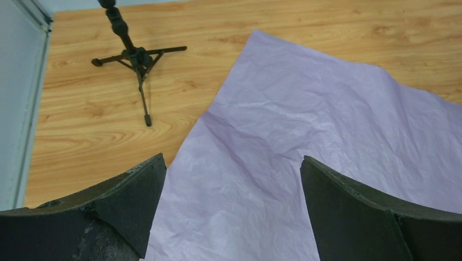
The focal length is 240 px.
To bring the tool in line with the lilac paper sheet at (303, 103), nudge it right.
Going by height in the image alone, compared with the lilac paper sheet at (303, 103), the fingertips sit lower.
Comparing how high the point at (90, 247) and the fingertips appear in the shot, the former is lower.
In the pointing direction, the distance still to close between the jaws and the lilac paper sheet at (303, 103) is 253 mm.
